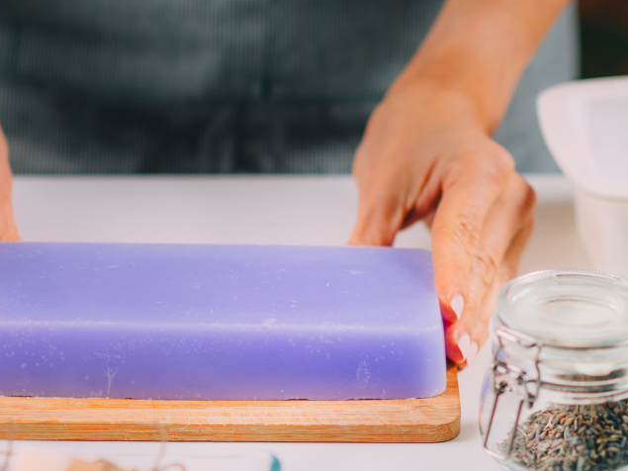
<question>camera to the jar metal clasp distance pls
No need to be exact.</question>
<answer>The jar metal clasp sits about 0.63 m away.</answer>
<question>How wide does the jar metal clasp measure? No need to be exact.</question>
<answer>About 0.02 m across.</answer>
